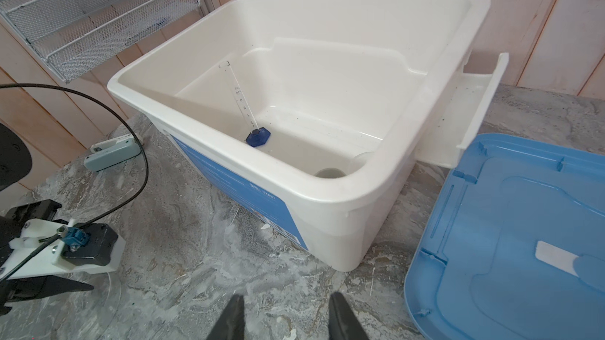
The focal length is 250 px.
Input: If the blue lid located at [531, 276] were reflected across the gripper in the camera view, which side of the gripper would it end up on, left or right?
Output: left
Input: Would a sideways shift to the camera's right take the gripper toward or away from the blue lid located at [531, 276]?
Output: toward
